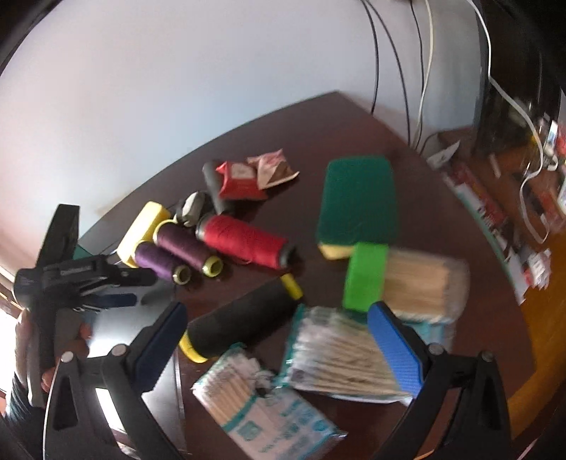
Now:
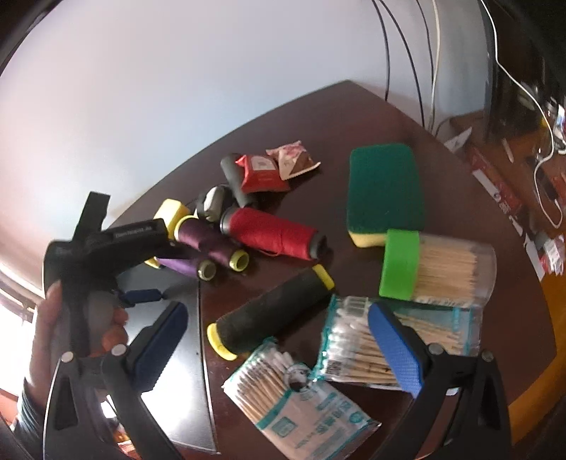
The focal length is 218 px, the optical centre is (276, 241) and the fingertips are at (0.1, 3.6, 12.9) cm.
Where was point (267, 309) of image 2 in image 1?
[236, 316]
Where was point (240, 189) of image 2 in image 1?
[218, 196]
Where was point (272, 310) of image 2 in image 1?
[241, 316]
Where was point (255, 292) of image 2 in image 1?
[226, 298]
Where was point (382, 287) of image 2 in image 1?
[346, 299]
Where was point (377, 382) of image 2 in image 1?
[341, 392]
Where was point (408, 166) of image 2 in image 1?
[384, 179]
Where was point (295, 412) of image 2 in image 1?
[261, 417]
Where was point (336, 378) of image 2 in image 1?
[300, 386]
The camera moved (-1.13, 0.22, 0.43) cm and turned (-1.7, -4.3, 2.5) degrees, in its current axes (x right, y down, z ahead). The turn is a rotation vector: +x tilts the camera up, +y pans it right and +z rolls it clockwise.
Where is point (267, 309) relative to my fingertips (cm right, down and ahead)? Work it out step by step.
Match in image 1: (236, 316)
Lens distortion: too large to triangulate
Depth by eye ≈ 16.7 cm
Right of the camera ≈ -0.7 cm
Down from the camera ≈ 5.4 cm
From the fingertips = (right, down, depth) - fingertips = (-0.7, 5.4, 16.7) - (0.1, 3.6, 12.9) = (-0.8, 1.8, 3.8) cm
Between the fingers? no
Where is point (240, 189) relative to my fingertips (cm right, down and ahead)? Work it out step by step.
Match in image 1: (218, 196)
Lens distortion: small
Corrected for the turn = (218, 196) rotated by (1.7, 4.3, -2.5) degrees = (233, 192)
Shift in x = 233 - 240 = -7 px, too small to triangulate
Depth by eye ≈ 26.9 cm
Right of the camera ≈ -4.6 cm
Down from the camera ≈ -6.6 cm
From the fingertips = (right, down, depth) - fingertips = (-4.6, -6.6, 26.9) - (0.1, 3.6, 12.9) = (-4.7, -10.2, 14.0) cm
Between the fingers? no
